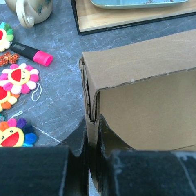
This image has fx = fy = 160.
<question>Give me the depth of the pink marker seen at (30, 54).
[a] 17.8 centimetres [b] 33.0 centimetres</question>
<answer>[b] 33.0 centimetres</answer>
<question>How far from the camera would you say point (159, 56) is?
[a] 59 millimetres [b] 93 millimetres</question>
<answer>[b] 93 millimetres</answer>
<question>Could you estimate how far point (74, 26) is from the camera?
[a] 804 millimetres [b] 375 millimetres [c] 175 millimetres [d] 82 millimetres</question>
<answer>[b] 375 millimetres</answer>
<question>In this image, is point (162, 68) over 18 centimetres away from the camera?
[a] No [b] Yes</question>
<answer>[a] No</answer>
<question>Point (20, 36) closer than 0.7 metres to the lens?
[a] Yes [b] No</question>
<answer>[a] Yes</answer>
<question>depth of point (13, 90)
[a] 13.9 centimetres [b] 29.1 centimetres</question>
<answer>[b] 29.1 centimetres</answer>
